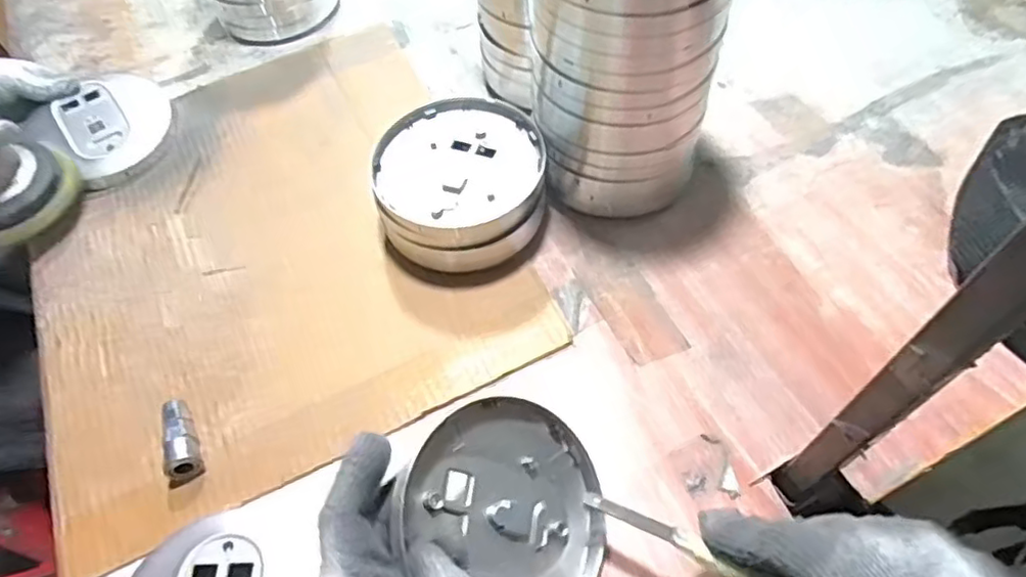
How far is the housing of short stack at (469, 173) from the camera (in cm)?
52.0
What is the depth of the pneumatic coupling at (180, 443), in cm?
46.2
